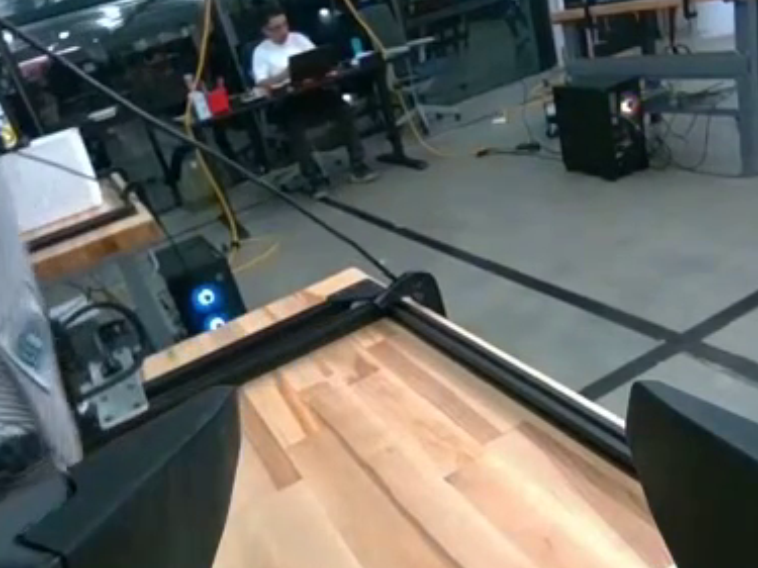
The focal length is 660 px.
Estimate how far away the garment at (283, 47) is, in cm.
429.5
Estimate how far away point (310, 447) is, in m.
0.592
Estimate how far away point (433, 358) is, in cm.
67.3
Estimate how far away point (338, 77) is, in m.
4.324
